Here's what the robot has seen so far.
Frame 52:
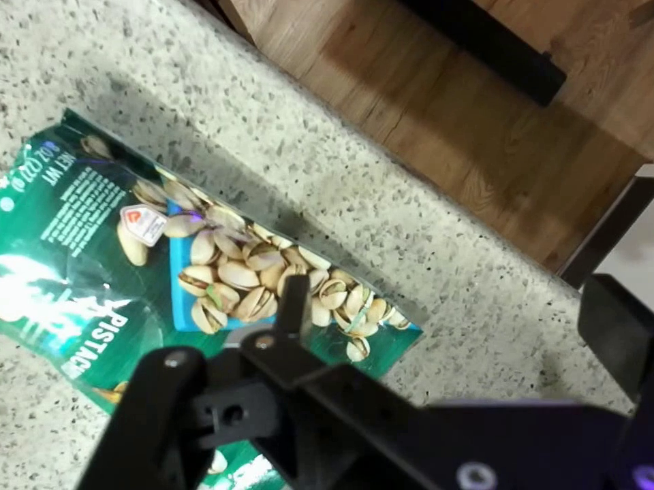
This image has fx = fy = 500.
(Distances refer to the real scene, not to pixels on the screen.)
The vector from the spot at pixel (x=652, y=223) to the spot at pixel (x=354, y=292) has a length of 0.983 m.
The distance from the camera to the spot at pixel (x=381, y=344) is 0.269 m.
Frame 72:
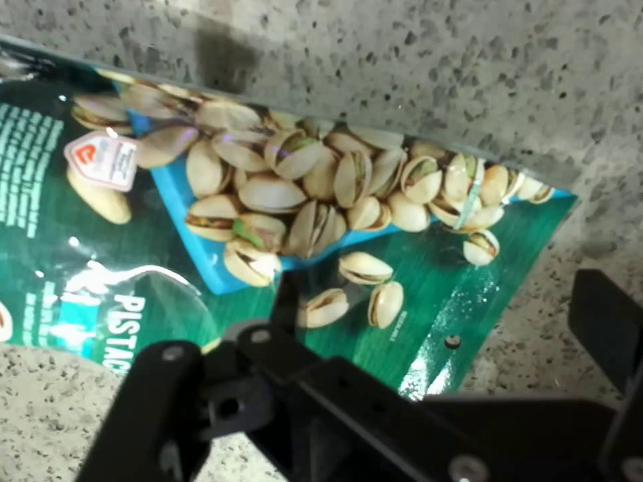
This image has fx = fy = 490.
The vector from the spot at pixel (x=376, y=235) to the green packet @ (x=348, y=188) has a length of 0.019 m.
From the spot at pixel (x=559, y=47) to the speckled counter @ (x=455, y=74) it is 0.034 m.
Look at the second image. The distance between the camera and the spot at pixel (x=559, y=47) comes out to 0.154 m.
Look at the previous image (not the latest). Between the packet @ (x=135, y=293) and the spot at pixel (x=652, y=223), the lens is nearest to the packet @ (x=135, y=293).
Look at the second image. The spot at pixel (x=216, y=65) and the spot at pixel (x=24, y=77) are 0.057 m apart.
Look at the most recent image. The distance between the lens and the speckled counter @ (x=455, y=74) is 0.161 m.
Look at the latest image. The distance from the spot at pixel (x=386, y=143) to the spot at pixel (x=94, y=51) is 0.107 m.
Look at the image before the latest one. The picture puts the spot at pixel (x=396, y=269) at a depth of 0.270 m.
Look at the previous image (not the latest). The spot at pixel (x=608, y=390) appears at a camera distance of 0.280 m.
